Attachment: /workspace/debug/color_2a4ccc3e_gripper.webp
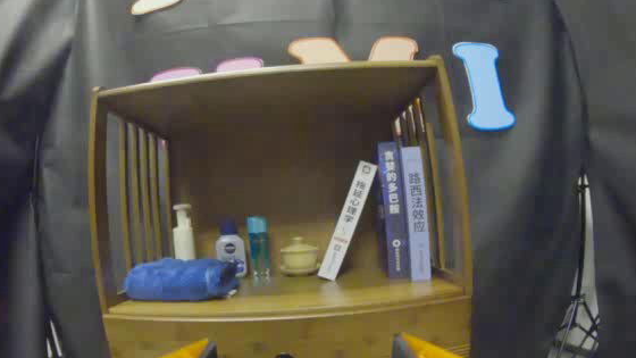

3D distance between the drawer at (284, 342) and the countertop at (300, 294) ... 11.3cm.
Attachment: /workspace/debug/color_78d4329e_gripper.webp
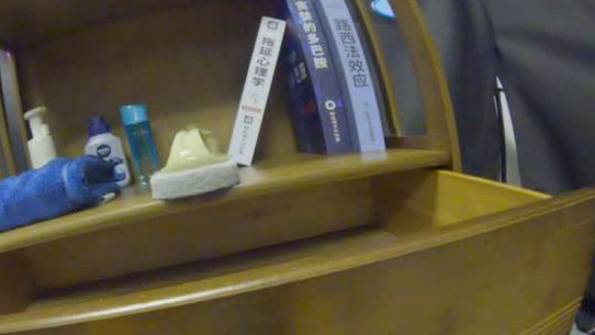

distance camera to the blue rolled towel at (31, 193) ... 28.3cm.
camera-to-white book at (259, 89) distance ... 47.4cm.
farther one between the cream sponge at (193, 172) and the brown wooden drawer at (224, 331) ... The cream sponge.
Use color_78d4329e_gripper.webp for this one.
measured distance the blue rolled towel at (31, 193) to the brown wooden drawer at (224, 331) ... 28.5cm.
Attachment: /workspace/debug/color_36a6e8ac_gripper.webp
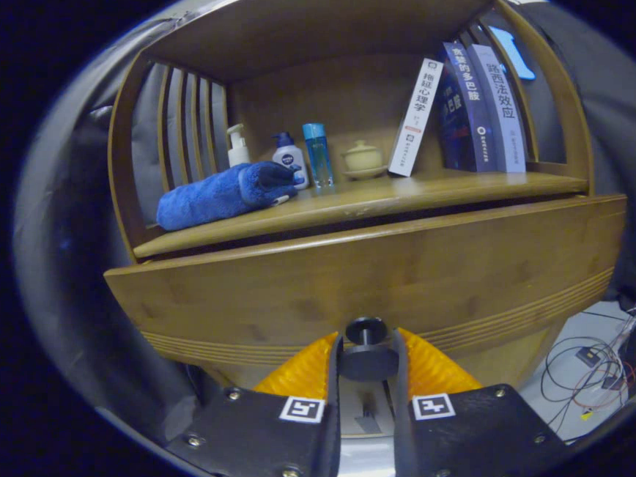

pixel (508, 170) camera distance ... 23.1cm.
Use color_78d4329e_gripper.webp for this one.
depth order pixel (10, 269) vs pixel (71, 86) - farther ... Pixel (71, 86).
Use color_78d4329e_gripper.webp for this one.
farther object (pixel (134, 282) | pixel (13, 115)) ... Pixel (13, 115).
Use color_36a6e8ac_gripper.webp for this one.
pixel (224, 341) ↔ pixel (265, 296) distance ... 7.6cm.
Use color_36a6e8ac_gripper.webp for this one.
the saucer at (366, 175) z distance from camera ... 39.5cm.
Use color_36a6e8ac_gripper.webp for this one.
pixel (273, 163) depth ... 30.3cm.
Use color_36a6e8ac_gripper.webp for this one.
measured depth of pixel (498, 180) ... 17.7cm.
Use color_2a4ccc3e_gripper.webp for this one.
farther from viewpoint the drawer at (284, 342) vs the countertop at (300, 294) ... The countertop.
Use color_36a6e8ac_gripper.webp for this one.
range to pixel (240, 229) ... 19.5cm.
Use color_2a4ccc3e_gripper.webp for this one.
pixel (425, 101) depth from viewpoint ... 68.6cm.
